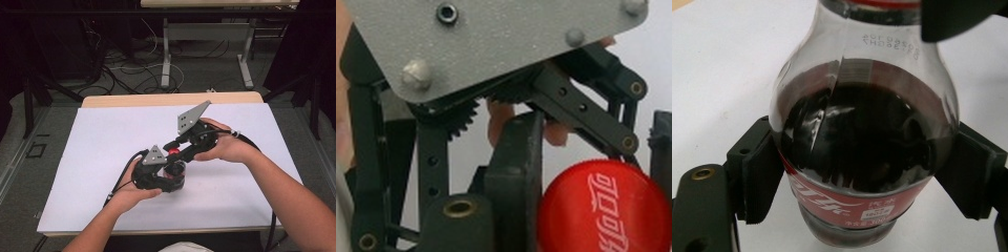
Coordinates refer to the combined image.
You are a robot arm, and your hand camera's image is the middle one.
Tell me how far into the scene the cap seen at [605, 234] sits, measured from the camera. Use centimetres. roughly 9.3 centimetres
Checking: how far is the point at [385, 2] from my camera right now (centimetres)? roughly 8.2 centimetres
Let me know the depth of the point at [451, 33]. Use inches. roughly 3.3 inches
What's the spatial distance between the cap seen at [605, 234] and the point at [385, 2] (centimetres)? roughly 7.0 centimetres
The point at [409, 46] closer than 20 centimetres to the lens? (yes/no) yes
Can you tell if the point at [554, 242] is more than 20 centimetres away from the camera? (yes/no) no
